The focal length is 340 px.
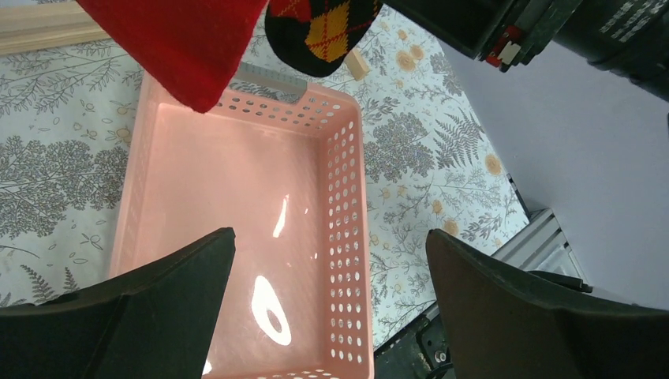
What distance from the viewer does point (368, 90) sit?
0.504 metres

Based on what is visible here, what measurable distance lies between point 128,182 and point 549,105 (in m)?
0.647

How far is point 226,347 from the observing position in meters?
0.318

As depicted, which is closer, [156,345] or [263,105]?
[156,345]

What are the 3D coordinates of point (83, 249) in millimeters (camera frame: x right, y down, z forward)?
(-218, 49, 288)

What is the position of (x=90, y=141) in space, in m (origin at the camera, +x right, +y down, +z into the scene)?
(-0.230, -0.048, 0.313)

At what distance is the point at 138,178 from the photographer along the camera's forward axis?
276 mm

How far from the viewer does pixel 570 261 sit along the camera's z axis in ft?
2.071

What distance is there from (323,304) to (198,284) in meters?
0.282

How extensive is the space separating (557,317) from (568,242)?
713mm

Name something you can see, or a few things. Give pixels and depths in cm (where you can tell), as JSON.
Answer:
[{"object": "pink basket", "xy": [348, 198], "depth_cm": 36.3}, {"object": "red sock", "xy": [181, 40]}]

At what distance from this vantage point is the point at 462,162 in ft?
1.847

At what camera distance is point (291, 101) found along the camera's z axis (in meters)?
0.371

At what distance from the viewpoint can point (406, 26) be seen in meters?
0.593

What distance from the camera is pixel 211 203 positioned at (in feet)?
1.141

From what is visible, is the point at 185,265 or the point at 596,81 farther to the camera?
the point at 596,81

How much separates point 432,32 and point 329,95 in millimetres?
188

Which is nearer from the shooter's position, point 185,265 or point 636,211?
point 185,265
